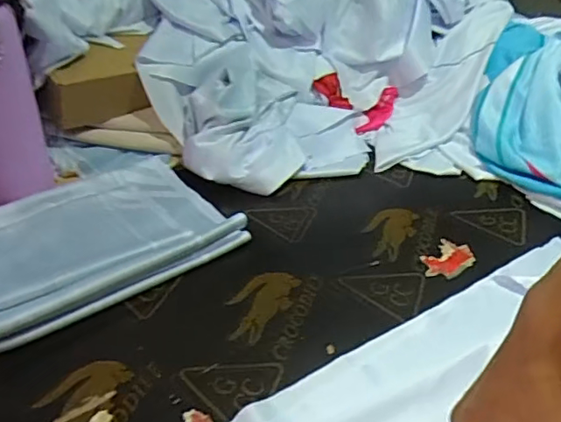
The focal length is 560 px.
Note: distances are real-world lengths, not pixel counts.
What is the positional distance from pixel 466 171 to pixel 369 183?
0.138m

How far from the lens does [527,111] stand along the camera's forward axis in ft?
2.596

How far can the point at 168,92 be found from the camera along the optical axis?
75.5cm

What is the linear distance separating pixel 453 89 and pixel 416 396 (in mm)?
568

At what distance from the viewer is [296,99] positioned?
847 mm

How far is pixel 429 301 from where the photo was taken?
576 millimetres

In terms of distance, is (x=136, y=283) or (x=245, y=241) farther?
(x=245, y=241)

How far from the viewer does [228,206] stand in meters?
0.713

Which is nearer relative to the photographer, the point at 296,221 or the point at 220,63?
the point at 296,221

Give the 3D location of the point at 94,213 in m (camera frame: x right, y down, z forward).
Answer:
(-0.221, 0.003, 0.653)

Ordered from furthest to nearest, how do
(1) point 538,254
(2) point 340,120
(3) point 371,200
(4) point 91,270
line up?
(2) point 340,120 → (3) point 371,200 → (1) point 538,254 → (4) point 91,270

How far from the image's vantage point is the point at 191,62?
761mm

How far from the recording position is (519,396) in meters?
0.341

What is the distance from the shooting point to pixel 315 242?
2.152 ft

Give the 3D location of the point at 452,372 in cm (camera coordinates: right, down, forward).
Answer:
(14.6, 13.7, 48.2)

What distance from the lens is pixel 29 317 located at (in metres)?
0.504

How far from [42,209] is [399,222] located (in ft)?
1.395

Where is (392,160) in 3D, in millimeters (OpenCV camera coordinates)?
(161, -73, 807)

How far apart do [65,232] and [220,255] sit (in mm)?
175

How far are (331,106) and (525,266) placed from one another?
1.277 ft

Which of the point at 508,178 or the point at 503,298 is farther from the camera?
the point at 508,178

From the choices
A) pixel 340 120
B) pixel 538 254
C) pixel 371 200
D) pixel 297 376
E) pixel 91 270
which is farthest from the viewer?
pixel 340 120

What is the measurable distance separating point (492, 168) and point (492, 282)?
0.235 meters
